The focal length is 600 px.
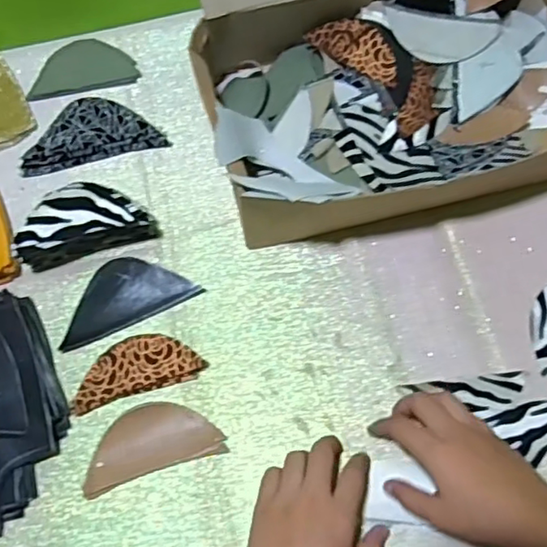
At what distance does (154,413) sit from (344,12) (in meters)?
0.41

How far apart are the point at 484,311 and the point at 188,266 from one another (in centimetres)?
27.0

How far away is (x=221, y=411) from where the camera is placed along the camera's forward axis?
1.707ft

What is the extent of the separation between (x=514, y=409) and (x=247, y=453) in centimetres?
22.1

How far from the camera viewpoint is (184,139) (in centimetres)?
60.1

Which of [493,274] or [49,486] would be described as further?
[493,274]

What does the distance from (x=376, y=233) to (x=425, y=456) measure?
0.687 feet

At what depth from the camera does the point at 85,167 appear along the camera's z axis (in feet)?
1.94

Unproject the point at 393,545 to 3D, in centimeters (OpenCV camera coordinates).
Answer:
(9.2, 21.1, 49.0)

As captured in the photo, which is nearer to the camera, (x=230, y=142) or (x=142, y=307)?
(x=230, y=142)

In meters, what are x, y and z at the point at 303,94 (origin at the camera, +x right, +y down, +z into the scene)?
(0.028, -0.169, 0.553)

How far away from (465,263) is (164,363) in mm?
287

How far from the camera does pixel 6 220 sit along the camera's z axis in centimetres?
56.2

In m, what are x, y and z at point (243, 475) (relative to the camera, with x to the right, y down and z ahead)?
(-0.026, 0.164, 0.502)

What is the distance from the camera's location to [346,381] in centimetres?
52.7

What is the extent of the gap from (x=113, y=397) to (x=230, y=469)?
116 mm

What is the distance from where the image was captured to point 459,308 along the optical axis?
0.54 m

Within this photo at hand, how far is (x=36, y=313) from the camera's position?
21.18 inches

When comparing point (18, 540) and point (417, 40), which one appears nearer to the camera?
point (18, 540)

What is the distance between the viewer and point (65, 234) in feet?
1.70

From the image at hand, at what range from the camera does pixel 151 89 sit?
2.062 feet
